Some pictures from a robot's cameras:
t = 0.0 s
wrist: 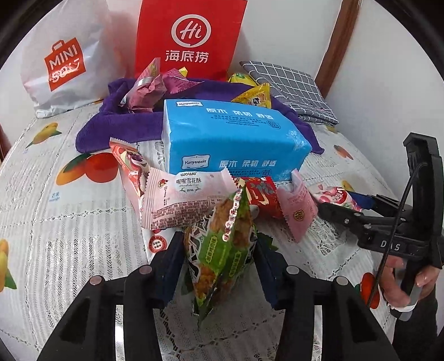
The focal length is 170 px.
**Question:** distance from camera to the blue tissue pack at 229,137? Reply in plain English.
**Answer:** 0.141 metres from the camera.

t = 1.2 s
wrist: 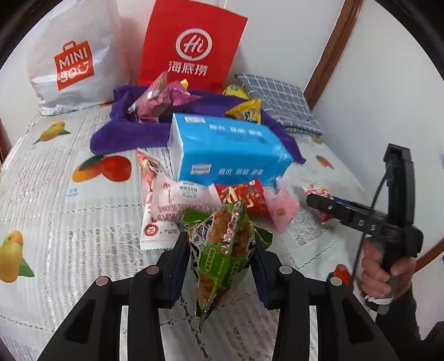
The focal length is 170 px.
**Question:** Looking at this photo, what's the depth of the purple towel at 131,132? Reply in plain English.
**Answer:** Roughly 0.207 metres.

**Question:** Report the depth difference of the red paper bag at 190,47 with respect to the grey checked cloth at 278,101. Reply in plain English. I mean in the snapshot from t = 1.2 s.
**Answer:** Just about -0.219 metres.

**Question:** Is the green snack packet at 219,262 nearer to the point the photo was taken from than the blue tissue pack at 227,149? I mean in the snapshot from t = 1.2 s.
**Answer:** Yes.

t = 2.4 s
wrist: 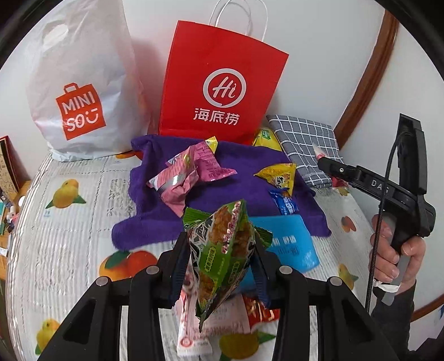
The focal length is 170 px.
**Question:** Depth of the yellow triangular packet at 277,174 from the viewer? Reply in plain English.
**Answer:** It's about 0.348 metres away.

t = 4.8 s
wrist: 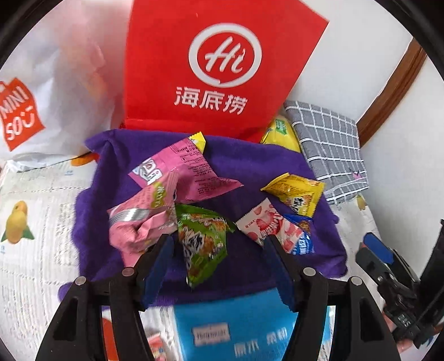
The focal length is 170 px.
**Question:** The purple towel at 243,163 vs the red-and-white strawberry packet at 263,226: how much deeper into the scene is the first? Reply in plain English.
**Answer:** About 0.074 metres.

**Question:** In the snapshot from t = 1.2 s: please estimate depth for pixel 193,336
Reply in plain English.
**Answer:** It's 0.093 metres away.

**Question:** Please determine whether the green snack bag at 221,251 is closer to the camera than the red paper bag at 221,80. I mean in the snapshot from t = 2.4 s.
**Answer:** Yes.

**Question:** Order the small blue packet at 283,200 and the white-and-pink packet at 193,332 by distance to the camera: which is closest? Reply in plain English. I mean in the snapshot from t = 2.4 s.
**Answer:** The closer one is the white-and-pink packet.

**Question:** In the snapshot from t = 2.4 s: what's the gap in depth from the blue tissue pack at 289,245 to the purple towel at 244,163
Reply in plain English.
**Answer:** by 0.203 metres

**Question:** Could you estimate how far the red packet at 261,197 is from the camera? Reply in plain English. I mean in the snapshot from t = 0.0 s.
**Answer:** About 0.142 metres from the camera.

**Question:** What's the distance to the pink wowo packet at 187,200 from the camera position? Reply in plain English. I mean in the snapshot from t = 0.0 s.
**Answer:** 0.120 metres from the camera.

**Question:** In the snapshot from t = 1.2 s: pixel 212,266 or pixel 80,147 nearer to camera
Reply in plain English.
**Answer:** Looks like pixel 212,266.

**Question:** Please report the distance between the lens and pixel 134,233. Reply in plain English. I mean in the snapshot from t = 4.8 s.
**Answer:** I'd estimate 0.116 metres.

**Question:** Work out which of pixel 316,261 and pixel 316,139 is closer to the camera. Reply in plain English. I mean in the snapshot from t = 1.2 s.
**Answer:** Pixel 316,261 is the nearer one.

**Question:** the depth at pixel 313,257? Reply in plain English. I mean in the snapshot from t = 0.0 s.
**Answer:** Estimated at 0.135 metres.

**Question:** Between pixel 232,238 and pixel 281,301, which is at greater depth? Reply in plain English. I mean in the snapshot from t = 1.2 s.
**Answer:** Pixel 232,238 is deeper.

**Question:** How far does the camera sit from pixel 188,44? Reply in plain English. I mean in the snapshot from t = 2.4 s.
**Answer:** 0.223 metres.

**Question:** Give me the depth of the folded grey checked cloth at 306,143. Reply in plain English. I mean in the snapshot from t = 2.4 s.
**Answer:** It's about 0.492 metres away.

